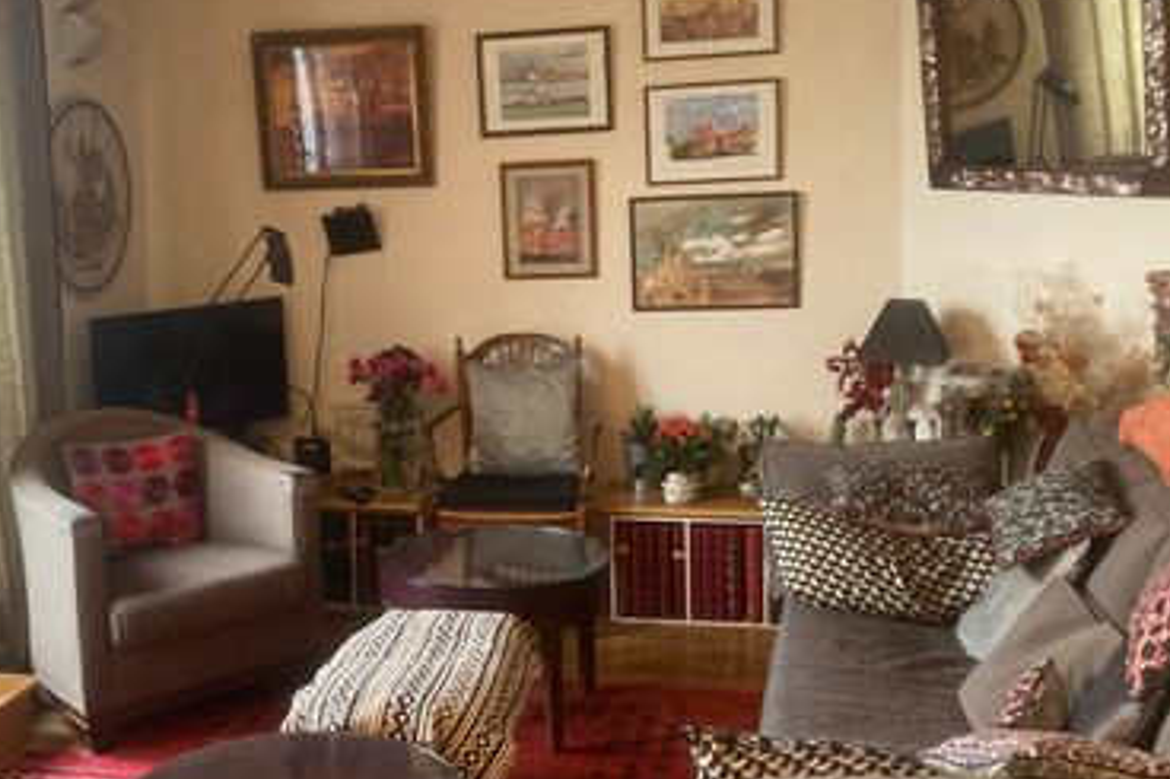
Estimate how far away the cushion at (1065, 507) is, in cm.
371.2
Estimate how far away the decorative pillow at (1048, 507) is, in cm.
371.2
